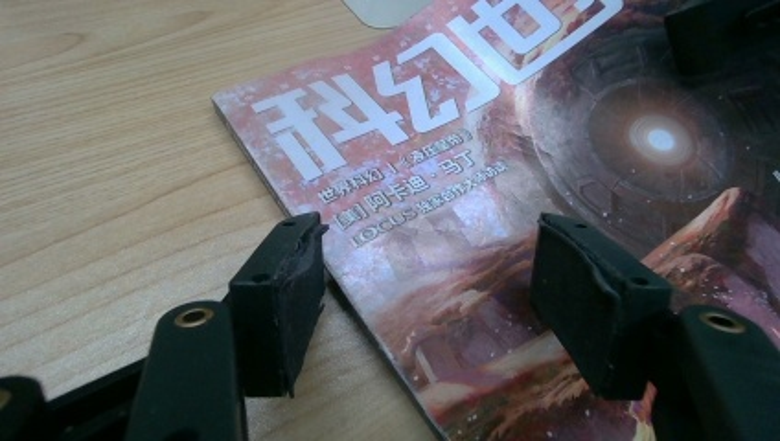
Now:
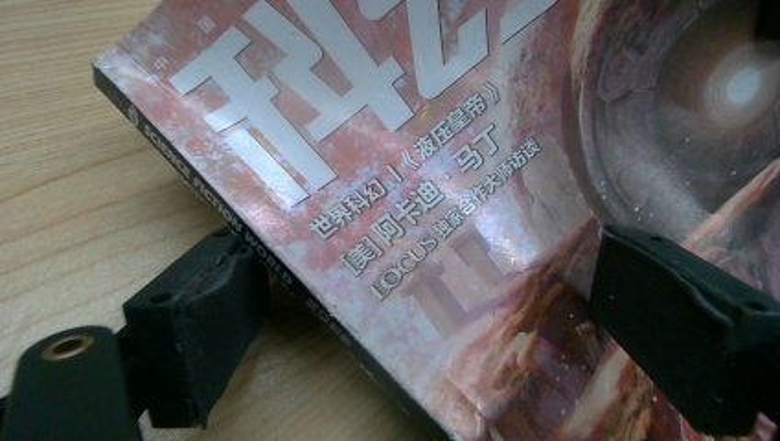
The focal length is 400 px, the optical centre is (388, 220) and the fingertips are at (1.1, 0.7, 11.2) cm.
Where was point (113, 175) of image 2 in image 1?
[221, 185]
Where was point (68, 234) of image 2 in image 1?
[185, 236]
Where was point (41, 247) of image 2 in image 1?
[164, 246]
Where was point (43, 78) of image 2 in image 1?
[173, 102]
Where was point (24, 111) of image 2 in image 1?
[158, 131]
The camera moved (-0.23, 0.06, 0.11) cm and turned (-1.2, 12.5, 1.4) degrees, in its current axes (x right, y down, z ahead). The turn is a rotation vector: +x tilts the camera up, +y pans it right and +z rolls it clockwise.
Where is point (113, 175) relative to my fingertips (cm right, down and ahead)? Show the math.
Same point in image 1: (221, 185)
Lens distortion: small
Without the rotation = (221, 185) rotated by (1.2, -12.5, -1.4) degrees = (105, 177)
Disparity in x = 105 - 113 = -8 px, too small to triangulate
Depth ≈ 11.0 cm
Right of the camera = (x - centre x) * depth / focal length = (113 - 388) * 11.0 / 400 = -7.6 cm
Down from the camera = (y - centre y) * depth / focal length = (175 - 220) * 11.0 / 400 = -1.2 cm
Offset = (right, down, depth) - fingertips = (-7.6, -1.2, 11.0) - (1.1, 0.7, 11.2) = (-8.7, -1.9, -0.2) cm
Between the fingers? no
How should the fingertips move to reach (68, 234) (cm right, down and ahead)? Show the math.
Same point in image 1: (185, 236)
Lens distortion: small
Without the rotation = (185, 236) rotated by (1.2, -12.5, -1.4) degrees = (60, 236)
Disparity in x = 60 - 68 = -8 px, too small to triangulate
Depth ≈ 9.7 cm
Right of the camera = (x - centre x) * depth / focal length = (68 - 388) * 9.7 / 400 = -7.8 cm
Down from the camera = (y - centre y) * depth / focal length = (234 - 220) * 9.7 / 400 = 0.3 cm
Offset = (right, down, depth) - fingertips = (-7.8, 0.3, 9.7) - (1.1, 0.7, 11.2) = (-8.9, -0.4, -1.5) cm
Between the fingers? no
